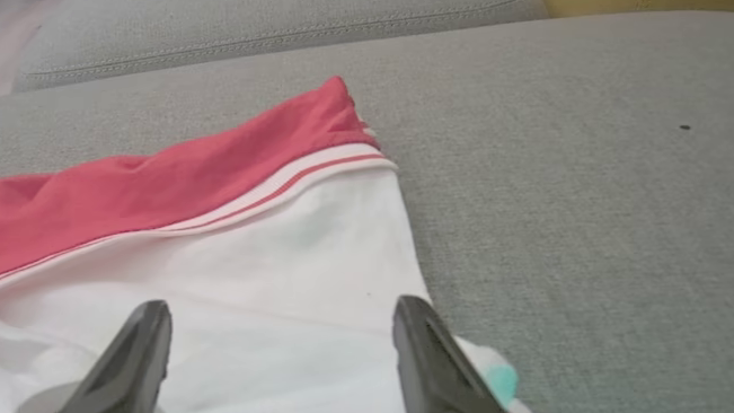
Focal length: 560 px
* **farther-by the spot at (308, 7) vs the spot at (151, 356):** 463 millimeters
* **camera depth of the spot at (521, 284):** 182 millimeters
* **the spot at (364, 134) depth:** 218 millimeters
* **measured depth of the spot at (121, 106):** 306 millimeters
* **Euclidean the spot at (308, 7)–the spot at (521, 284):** 436 millimeters
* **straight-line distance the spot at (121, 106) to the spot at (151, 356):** 257 millimeters
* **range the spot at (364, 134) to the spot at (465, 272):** 67 millimeters
